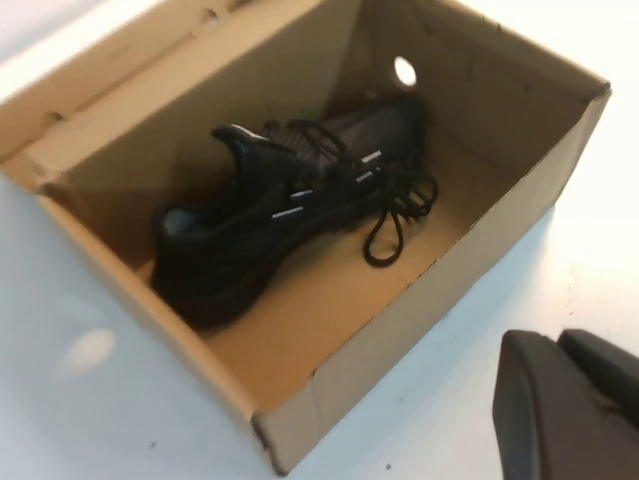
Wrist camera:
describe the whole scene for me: An open brown cardboard box sits at an angle on a pale surface, with black lace-up footwear with small light stripes inside it. Part of a dark gripper shows at the lower right corner. The light is bright toward the right side.
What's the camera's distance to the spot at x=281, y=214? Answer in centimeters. ~42.6 cm.
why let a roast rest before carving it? Resting lets the juices settle back into the meat so less runs out when you cut it.
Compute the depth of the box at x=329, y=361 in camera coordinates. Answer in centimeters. ~30.4 cm.
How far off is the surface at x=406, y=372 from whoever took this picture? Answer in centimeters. ~43.1 cm.
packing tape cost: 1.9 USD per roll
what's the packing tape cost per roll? The packing tape costs 1.9 USD per roll.
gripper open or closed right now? Looks closed
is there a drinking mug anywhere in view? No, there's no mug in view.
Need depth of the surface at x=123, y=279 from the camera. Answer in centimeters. ~34.3 cm.
